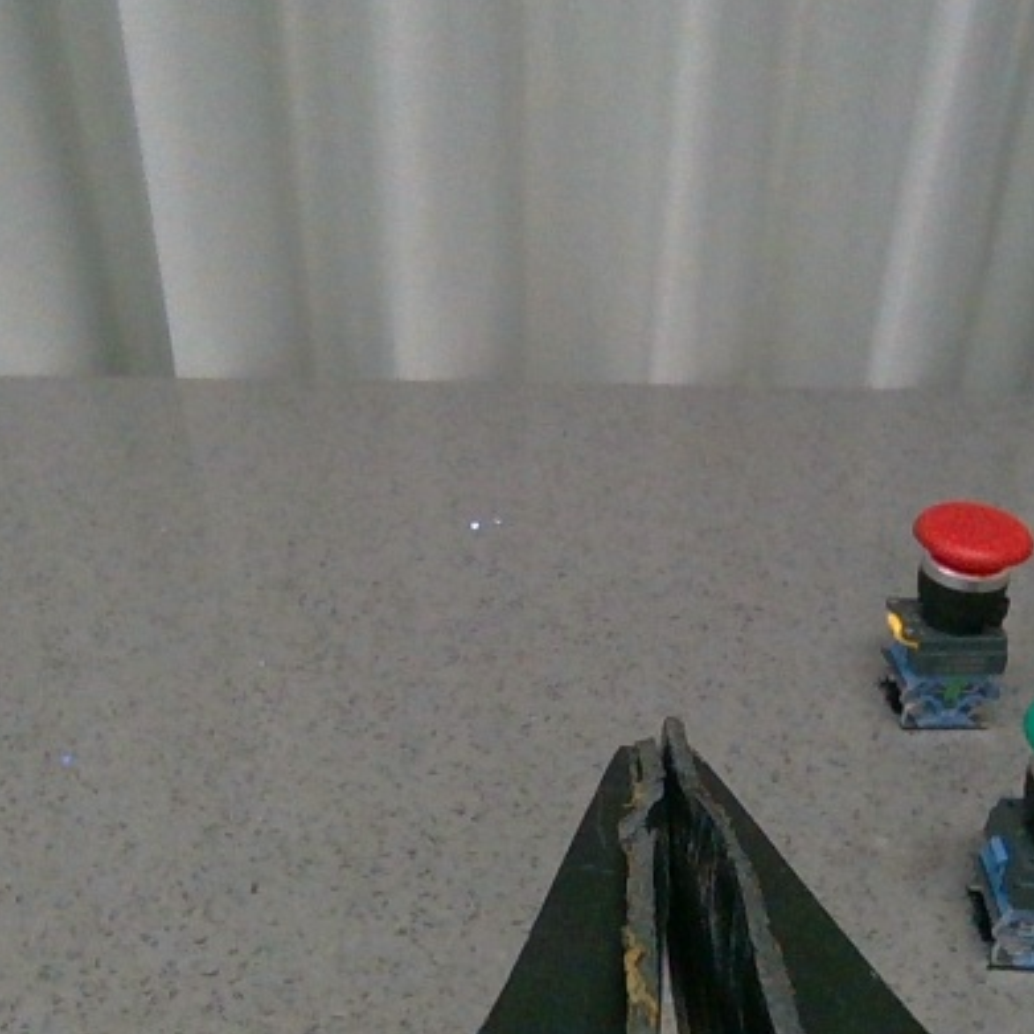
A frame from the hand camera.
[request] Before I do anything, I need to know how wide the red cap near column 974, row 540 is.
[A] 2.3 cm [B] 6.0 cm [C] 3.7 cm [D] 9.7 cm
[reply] C
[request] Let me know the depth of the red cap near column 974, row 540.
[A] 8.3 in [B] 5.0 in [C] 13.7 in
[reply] C
